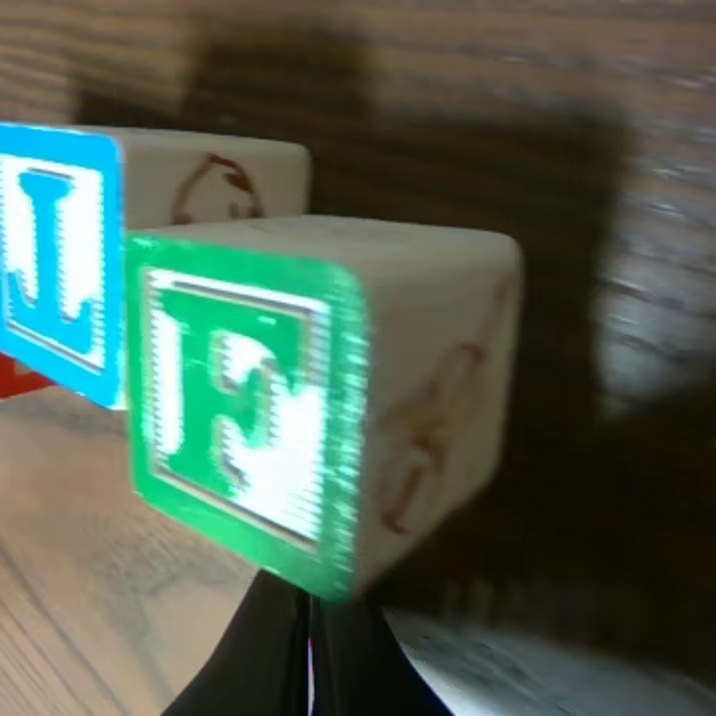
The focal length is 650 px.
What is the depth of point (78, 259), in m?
0.07
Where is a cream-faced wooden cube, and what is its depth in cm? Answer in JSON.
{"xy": [323, 327], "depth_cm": 5.1}
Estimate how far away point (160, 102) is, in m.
0.10
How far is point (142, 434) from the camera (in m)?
0.07
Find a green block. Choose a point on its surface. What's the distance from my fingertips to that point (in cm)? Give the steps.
Where the fingertips would meet: at (294, 592), depth ≈ 9.5 cm
Green block: at (247, 321), depth ≈ 5.6 cm
Forward = object depth - fingertip depth = 5.6 - 9.5 = -3.9 cm
Right of the fingertips ≈ -0.4 cm
Down from the fingertips ≈ -3.8 cm
Total distance = sqrt(forward^2 + right^2 + down^2) = sqrt((-3.9)^2 + (-0.4)^2 + (-3.8)^2) = 5.5 cm
